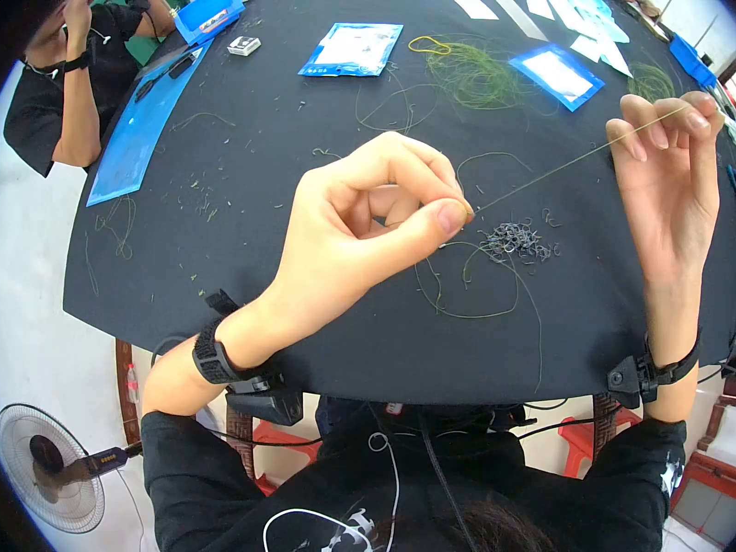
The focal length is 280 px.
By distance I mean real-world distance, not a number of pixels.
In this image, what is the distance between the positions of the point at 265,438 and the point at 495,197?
94.9 cm

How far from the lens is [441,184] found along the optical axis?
0.115 m

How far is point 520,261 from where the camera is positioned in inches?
8.28

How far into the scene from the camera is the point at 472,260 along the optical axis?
0.217 m

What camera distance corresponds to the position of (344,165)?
0.118 m

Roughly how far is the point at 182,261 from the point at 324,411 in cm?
35.5

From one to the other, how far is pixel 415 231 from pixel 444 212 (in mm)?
14

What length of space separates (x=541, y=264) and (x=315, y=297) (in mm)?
189

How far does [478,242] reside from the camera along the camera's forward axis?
0.219 metres

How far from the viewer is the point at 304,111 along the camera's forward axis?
0.261 meters

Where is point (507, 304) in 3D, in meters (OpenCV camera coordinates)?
(0.113, 0.023, 0.206)

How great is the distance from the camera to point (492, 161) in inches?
8.87

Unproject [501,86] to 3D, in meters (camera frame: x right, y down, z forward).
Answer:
(0.143, -0.211, 0.233)

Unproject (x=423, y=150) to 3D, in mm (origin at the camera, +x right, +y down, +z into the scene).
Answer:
(26, -60, 122)

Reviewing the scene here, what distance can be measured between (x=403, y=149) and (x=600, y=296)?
222 mm

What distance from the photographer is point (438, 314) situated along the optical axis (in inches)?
8.40

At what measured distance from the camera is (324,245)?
0.402 feet
